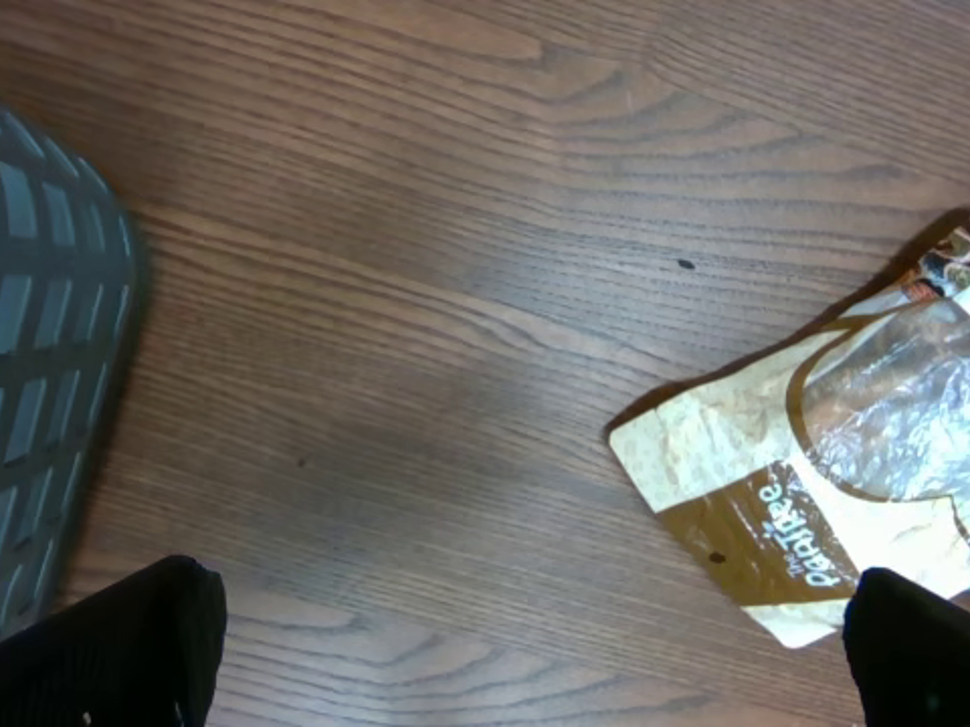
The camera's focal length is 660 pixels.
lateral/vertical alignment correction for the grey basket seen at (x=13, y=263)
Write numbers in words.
left: fifteen centimetres, then up: two centimetres
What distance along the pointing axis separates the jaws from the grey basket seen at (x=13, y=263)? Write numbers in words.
eleven centimetres
